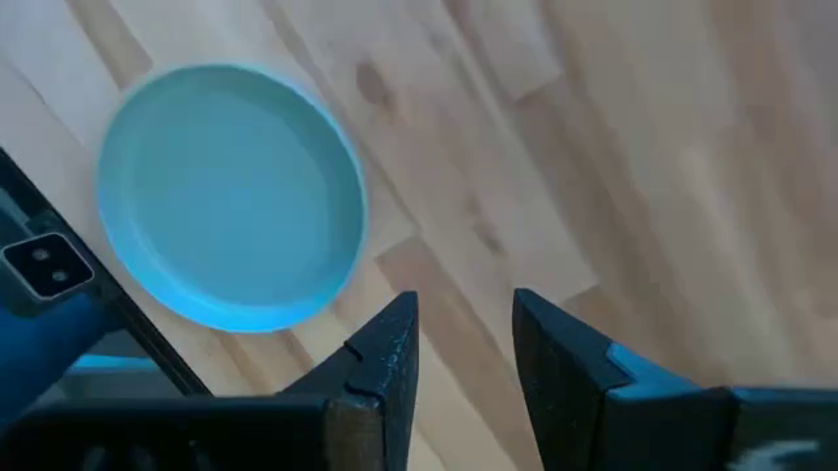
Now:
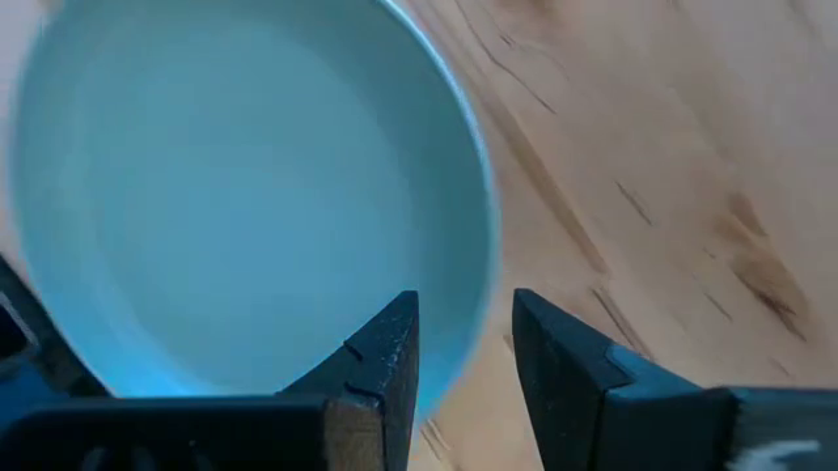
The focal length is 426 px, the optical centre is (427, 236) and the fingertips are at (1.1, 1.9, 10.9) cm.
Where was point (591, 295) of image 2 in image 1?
[414, 241]
